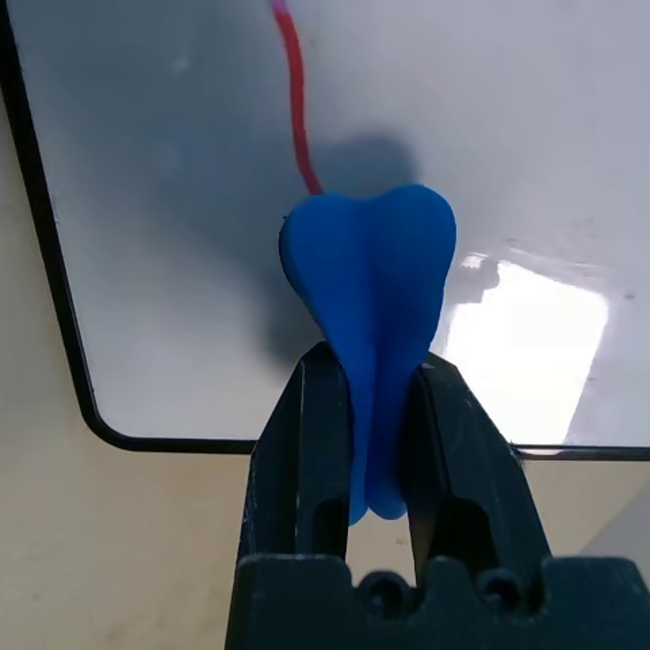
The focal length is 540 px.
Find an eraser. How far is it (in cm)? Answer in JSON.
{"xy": [370, 293], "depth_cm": 10.5}
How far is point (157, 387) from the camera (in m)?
0.147
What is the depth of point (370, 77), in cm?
11.4
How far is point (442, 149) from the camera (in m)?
0.122
